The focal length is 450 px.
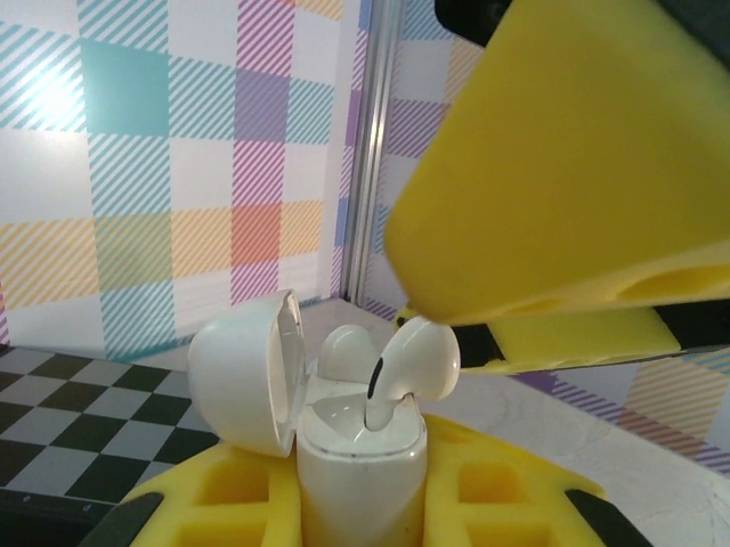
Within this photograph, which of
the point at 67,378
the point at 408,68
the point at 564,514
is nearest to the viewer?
the point at 564,514

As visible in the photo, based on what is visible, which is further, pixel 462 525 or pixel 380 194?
pixel 380 194

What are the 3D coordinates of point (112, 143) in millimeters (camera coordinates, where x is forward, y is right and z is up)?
(474, -263, 141)

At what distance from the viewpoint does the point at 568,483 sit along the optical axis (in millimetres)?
62

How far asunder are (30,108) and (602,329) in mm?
505

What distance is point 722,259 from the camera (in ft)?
0.119

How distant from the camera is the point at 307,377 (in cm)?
8.5

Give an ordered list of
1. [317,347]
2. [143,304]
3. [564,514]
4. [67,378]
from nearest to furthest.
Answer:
1. [564,514]
2. [67,378]
3. [143,304]
4. [317,347]

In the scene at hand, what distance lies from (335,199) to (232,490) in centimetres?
72.1

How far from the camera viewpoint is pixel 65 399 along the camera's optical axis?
383 mm

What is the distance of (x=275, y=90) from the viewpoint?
61.0 cm

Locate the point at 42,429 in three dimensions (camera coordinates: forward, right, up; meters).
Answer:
(0.346, -0.247, -0.121)

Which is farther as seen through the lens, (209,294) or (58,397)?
(209,294)

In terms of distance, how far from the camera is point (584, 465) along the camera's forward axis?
0.446m

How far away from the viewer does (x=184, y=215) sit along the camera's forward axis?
56.2 centimetres

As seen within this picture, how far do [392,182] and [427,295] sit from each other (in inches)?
28.79

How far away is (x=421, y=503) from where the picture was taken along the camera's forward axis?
64 millimetres

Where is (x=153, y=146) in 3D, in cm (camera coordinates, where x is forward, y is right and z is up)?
(50.9, -23.4, 14.7)

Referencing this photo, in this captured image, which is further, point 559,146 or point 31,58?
point 31,58

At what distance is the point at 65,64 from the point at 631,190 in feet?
1.734

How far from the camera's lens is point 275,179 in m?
0.657

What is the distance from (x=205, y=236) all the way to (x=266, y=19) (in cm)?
28.9

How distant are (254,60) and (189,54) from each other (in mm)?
91
